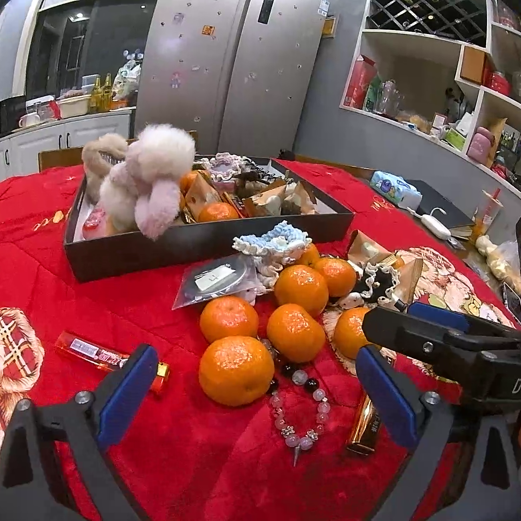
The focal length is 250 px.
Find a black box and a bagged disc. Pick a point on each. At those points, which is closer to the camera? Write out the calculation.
Black box: pixel (190, 244), depth ≈ 20.0 cm
Bagged disc: pixel (215, 279), depth ≈ 17.4 cm
Compare the depths: 17.4 < 20.0
Answer: bagged disc
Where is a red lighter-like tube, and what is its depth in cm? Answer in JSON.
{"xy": [111, 358], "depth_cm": 12.1}
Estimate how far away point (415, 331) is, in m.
0.091
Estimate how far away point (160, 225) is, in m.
0.160
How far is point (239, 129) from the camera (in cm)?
111.5
